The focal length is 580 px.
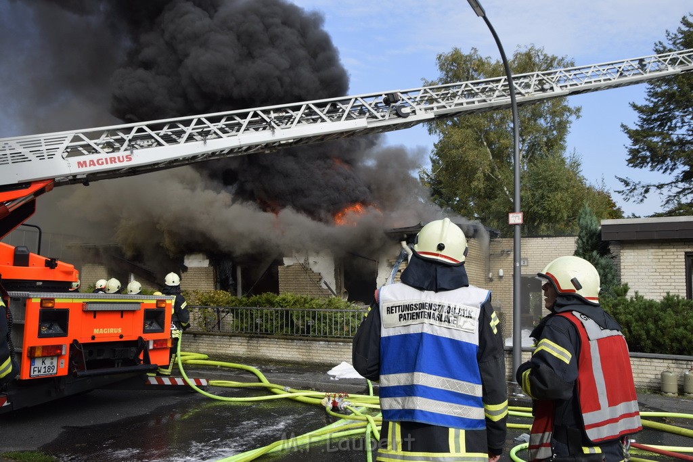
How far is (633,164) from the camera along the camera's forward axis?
2648cm

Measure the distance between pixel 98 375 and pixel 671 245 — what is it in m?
10.6

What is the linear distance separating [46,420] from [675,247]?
11.2 metres

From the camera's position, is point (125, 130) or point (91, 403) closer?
point (91, 403)

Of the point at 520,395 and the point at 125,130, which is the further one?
the point at 125,130

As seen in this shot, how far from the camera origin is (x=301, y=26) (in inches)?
729

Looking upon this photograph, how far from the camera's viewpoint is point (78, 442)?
5.79 m

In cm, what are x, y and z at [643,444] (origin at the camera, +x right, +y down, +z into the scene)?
(293, 210, 577)

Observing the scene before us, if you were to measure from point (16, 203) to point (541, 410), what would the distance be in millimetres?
8696

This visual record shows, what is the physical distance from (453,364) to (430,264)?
486mm

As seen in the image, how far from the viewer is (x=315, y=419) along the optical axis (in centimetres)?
679

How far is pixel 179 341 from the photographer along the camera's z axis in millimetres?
8984

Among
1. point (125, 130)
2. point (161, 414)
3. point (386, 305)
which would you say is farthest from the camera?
point (125, 130)

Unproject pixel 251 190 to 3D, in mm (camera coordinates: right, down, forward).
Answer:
(-2817, -1203, 17328)

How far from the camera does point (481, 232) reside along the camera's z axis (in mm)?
17922

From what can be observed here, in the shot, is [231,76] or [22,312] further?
[231,76]

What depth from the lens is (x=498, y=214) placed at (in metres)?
28.1

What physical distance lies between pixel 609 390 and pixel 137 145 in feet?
32.4

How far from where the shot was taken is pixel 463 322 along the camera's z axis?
103 inches

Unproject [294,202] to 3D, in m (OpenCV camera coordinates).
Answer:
(-1.50, -0.82, 16.97)

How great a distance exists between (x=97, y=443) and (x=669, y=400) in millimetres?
7114

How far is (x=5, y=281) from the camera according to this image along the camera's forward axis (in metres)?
6.78

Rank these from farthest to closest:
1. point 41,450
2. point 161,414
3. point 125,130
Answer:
1. point 125,130
2. point 161,414
3. point 41,450
